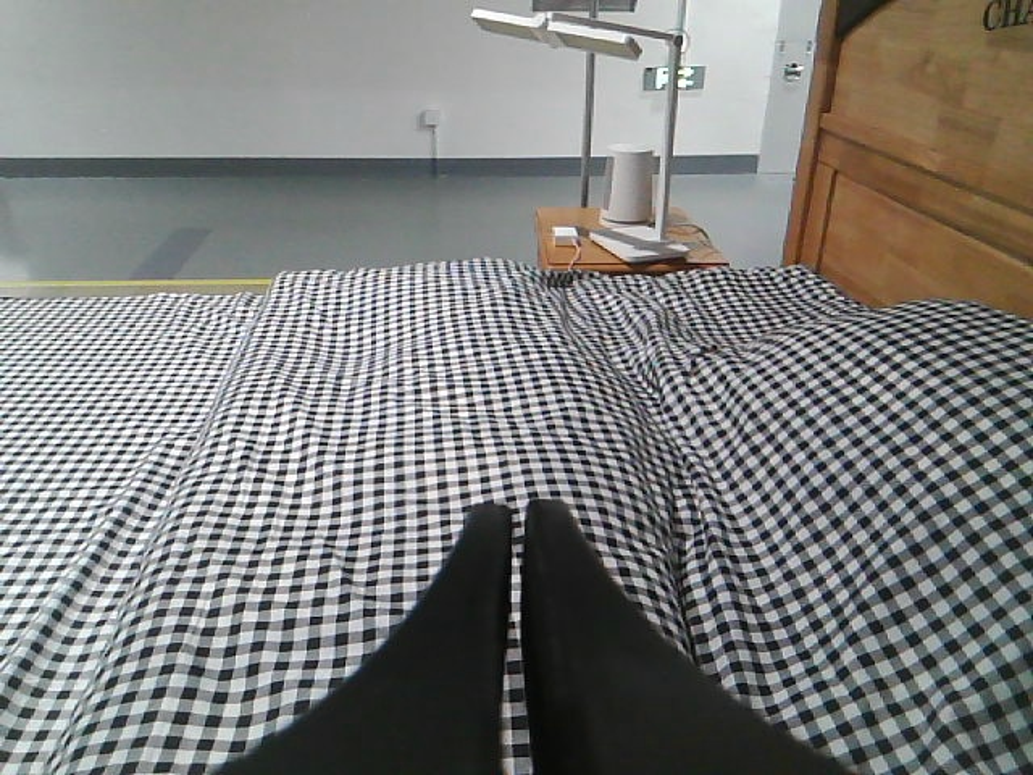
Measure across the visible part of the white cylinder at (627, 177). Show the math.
Actual size ≈ 17.7 cm
Edges: (625, 222), (630, 146)
Apparent size = sqrt((630 - 625)^2 + (222 - 146)^2) = 76 px
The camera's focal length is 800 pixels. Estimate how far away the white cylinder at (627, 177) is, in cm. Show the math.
Depth = focal length * actual size / apparent size = 800 * 17.7 / 76 = 186.3 cm
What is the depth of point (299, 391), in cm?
101.2
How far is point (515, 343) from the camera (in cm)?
110.5
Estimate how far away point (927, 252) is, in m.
1.170
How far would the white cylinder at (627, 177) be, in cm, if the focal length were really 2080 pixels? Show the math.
Depth = focal length * actual size / apparent size = 2080 * 17.7 / 76 = 484.4 cm
